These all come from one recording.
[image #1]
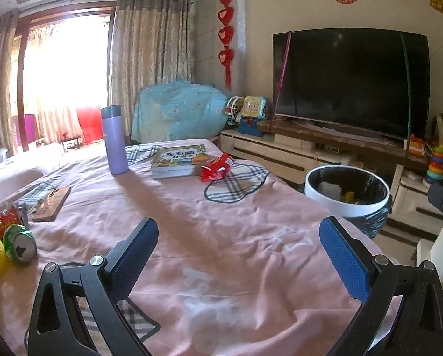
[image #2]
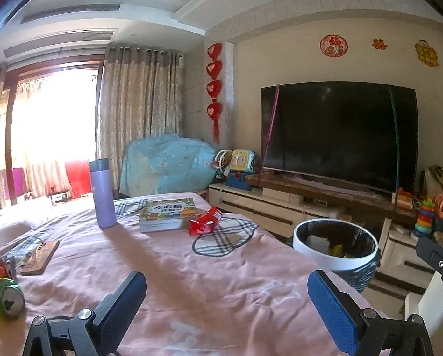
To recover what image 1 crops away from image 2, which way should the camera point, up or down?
up
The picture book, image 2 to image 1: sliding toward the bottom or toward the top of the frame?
toward the top
